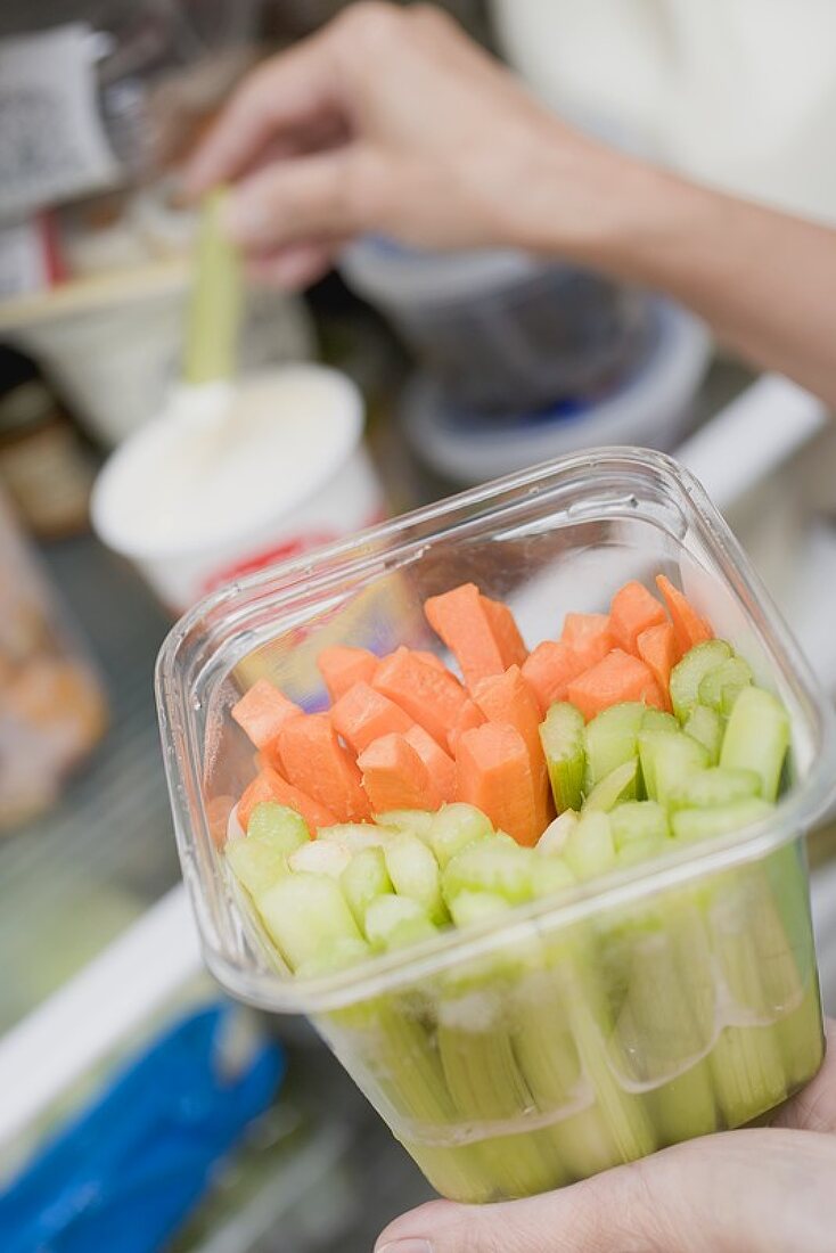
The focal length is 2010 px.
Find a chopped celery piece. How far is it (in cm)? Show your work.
Location: (757, 738)
Endpoints: (753, 688), (764, 800)
Apparent size = √((764 - 753)² + (800 - 688)²) = 113 px
Actual size ≈ 2.3 cm
Depth = focal length × actual size / apparent size = 2010 × 2.3 / 113 = 40.9 cm
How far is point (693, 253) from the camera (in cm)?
62.2
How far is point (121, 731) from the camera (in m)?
0.725
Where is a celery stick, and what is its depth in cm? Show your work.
Location: (669, 1024)
Endpoints: (633, 846), (681, 1139)
Apparent size = √((681 - 633)² + (1139 - 846)²) = 297 px
Actual size ≈ 6.5 cm
Depth = focal length × actual size / apparent size = 2010 × 6.5 / 297 = 44.0 cm
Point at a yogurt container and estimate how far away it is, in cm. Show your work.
Location: (239, 481)
Endpoints: (104, 541), (362, 424)
Apparent size = √((362 - 104)² + (541 - 424)²) = 283 px
Actual size ≈ 9.1 cm
Depth = focal length × actual size / apparent size = 2010 × 9.1 / 283 = 64.6 cm
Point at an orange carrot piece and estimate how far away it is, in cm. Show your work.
Location: (525, 721)
Endpoints: (499, 674), (552, 816)
Apparent size = √((552 - 499)² + (816 - 674)²) = 152 px
Actual size ≈ 3.4 cm
Depth = focal length × actual size / apparent size = 2010 × 3.4 / 152 = 45.0 cm
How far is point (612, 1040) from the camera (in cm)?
43.6
